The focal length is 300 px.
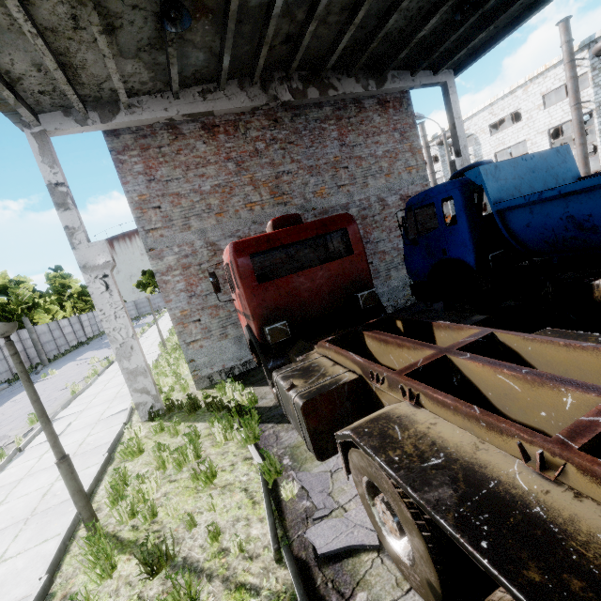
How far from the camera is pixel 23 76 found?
6016 millimetres

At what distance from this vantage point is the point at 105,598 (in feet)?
11.3

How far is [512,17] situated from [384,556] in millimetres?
13668

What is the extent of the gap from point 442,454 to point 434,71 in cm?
1312

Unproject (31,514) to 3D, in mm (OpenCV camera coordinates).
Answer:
(-4896, 3888, 5469)

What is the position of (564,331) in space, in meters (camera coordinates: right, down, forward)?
(2.99, 0.34, 3.39)

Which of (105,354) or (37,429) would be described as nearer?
(37,429)

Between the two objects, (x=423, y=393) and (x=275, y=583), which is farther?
(x=275, y=583)

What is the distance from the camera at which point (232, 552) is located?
135 inches

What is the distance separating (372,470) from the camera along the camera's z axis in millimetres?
2629

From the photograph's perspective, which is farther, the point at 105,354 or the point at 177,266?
the point at 105,354

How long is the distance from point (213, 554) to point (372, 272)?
941 centimetres

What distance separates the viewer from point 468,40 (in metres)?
9.37

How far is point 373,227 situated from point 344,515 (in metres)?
9.45

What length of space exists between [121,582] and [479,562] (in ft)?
13.8

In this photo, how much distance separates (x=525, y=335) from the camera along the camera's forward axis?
121 inches

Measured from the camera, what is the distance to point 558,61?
70.9ft

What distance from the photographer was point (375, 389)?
11.7 feet

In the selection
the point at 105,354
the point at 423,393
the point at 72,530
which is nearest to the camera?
the point at 423,393

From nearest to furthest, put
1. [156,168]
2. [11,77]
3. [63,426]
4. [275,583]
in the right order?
[275,583] < [11,77] < [156,168] < [63,426]

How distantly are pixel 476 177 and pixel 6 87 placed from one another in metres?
9.36

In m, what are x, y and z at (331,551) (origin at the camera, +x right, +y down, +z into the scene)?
(0.32, 2.61, 3.12)

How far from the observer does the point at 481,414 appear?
2135mm
